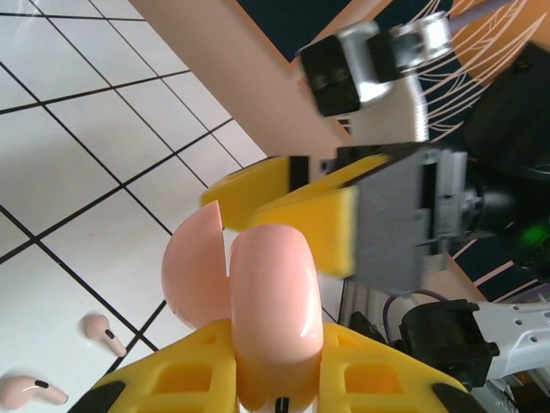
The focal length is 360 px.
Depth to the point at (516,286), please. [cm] 64.8
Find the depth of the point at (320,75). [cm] 19.7
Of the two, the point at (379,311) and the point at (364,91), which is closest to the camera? point at (364,91)
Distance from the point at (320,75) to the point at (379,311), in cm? 47.1
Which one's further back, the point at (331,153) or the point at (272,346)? point at (331,153)
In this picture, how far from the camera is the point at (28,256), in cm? 23.7
